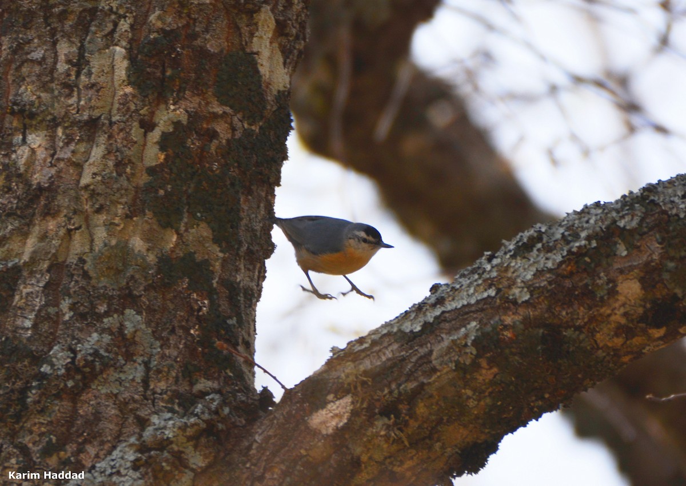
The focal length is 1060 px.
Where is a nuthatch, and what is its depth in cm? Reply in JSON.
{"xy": [332, 247], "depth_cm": 106.2}
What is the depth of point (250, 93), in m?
0.705
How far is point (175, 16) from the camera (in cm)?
69.4
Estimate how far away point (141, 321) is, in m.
0.651
